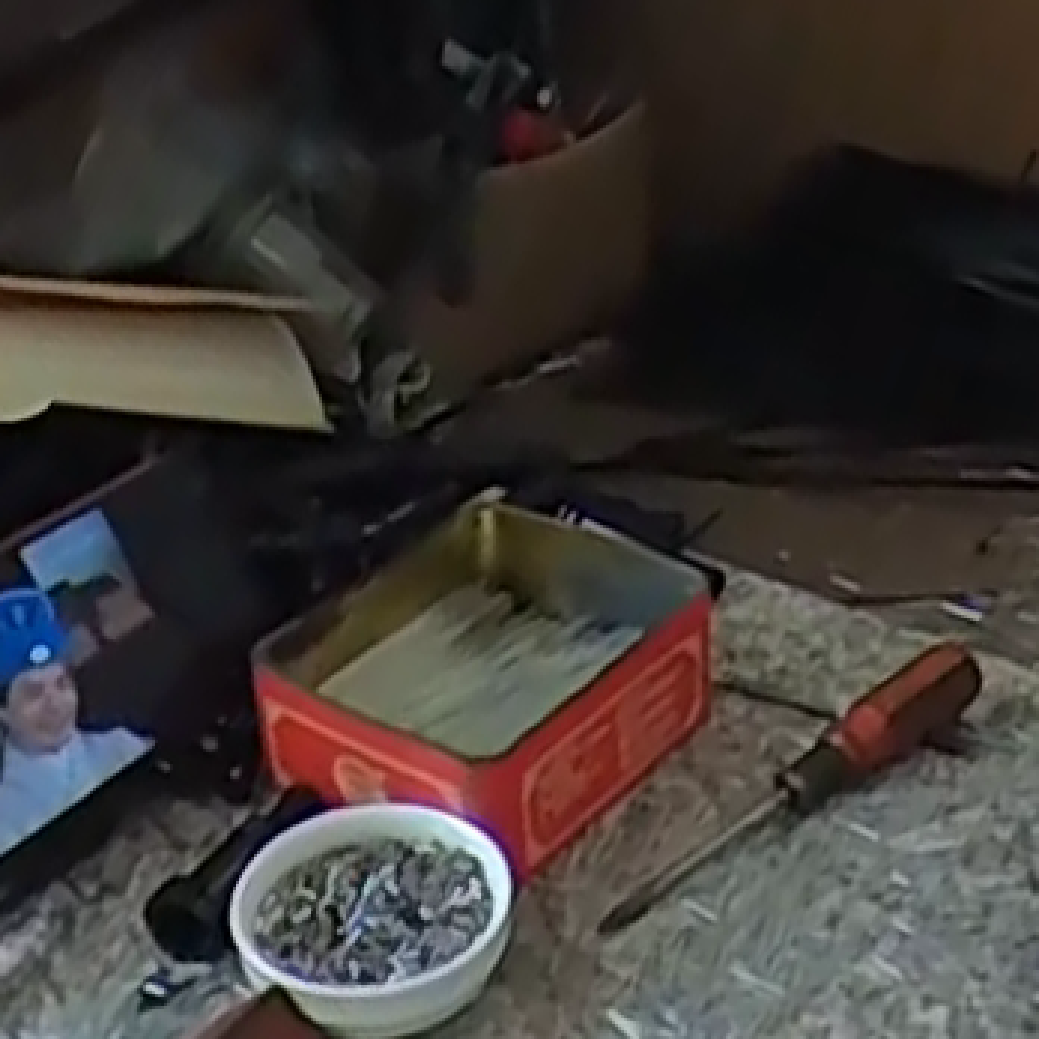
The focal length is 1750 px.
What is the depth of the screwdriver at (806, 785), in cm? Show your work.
Edges: (606, 933), (974, 656)
Physical size across the line of sight ≈ 13.6 cm
Size in the image = √((974 − 606)² + (933 − 656)²) = 461 px
Distance from the camera = focal length × physical size ÷ size in the image = 1750 × 13.6 ÷ 461 = 51.6 cm
